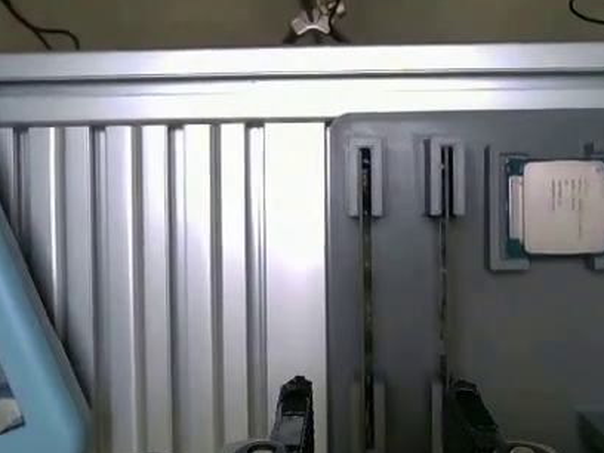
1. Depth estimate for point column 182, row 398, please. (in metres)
0.291
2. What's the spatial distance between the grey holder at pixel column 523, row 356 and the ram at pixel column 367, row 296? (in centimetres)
7.8
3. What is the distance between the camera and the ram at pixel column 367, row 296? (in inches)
10.7
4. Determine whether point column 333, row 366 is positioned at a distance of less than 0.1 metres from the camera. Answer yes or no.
no
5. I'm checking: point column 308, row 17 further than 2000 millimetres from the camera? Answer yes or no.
no
